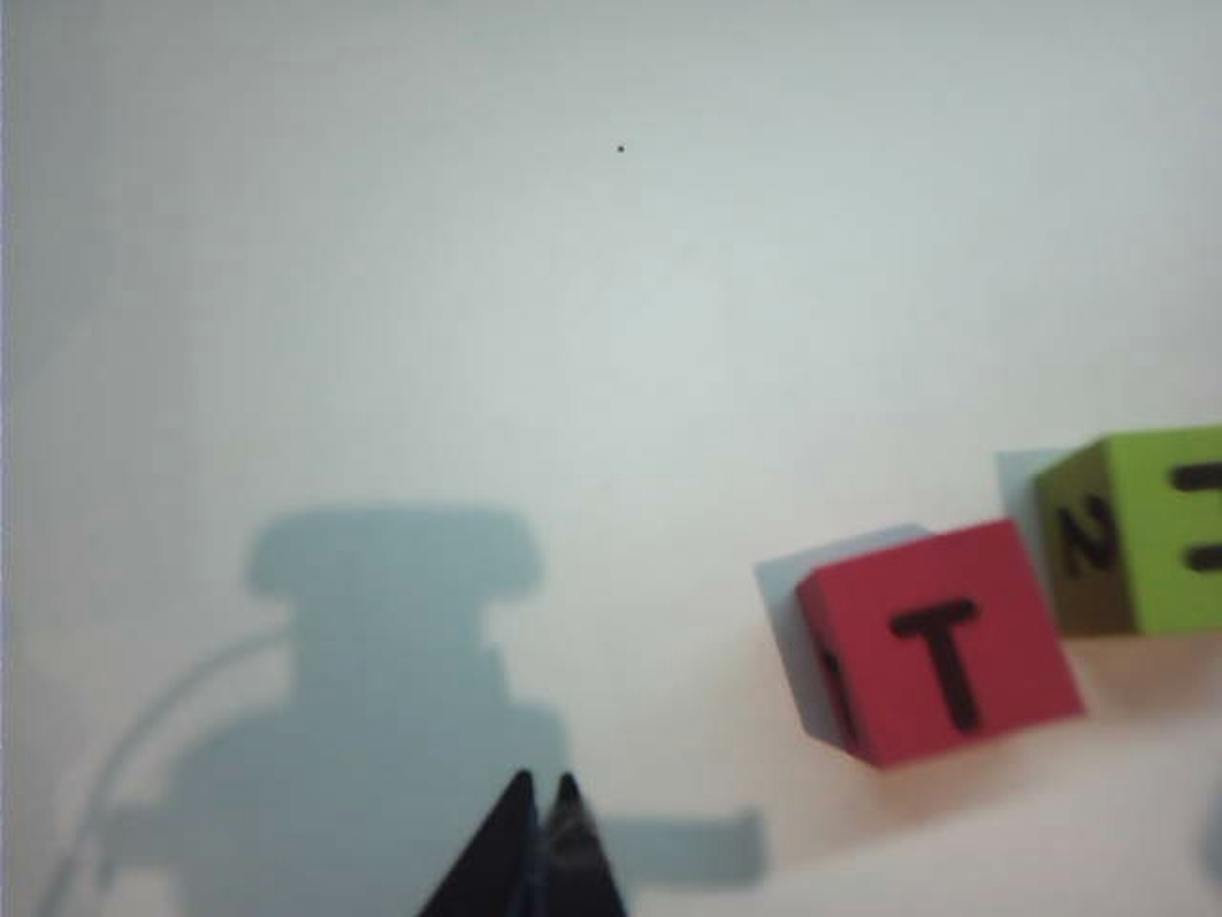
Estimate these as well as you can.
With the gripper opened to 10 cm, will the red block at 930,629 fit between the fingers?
yes

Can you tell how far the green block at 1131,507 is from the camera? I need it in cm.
About 21.4 cm.

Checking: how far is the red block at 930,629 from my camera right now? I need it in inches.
Maybe 8.4 in.

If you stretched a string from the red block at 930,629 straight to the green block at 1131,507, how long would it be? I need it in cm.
Approximately 5.8 cm.

